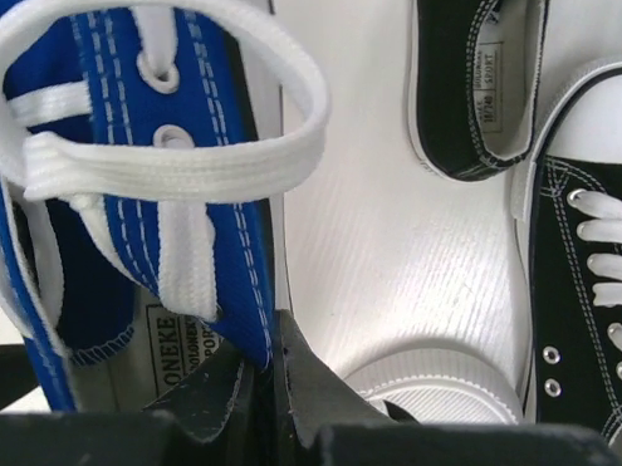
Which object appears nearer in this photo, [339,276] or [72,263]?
[72,263]

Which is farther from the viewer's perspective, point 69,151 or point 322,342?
point 322,342

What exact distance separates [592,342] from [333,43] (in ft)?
0.71

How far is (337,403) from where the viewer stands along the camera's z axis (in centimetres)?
7.8

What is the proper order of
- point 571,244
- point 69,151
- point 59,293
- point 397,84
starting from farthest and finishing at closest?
1. point 397,84
2. point 571,244
3. point 59,293
4. point 69,151

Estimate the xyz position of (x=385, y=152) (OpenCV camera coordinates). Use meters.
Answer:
(0.044, -0.048, 0.304)

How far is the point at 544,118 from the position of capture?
0.875 ft

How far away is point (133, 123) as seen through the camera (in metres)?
0.10

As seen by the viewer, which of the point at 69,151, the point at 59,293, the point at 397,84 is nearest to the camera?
the point at 69,151

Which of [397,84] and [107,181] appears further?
[397,84]

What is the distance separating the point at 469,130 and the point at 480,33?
44 mm

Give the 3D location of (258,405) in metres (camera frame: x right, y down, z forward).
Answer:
(-0.009, 0.028, 0.078)

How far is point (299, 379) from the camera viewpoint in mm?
89

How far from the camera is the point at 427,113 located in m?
0.26

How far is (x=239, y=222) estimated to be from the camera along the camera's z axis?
0.11m

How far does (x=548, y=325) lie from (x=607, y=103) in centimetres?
11.5

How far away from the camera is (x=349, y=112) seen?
1.000 ft

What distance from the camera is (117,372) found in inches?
4.75

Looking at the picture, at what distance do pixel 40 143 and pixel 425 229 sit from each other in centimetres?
24.5

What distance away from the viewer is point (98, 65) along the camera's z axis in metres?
0.10

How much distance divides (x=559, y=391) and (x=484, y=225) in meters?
0.10

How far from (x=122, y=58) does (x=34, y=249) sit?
0.150ft

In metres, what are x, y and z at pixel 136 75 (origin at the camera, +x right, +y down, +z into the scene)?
(-0.036, -0.033, 0.101)
